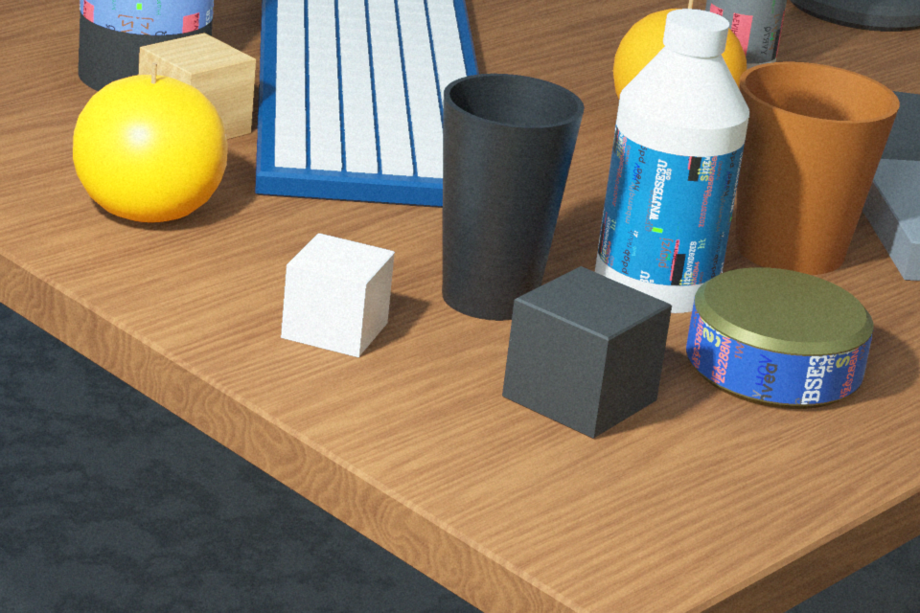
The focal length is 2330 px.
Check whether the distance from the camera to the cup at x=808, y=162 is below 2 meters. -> Yes.
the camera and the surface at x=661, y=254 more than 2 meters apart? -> No.
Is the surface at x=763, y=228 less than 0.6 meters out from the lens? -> No.
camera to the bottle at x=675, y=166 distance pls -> 1.120 meters.
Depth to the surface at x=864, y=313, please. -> 1.097 meters.
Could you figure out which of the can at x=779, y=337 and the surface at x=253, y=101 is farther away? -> The surface at x=253, y=101.
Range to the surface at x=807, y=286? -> 1.117 meters.
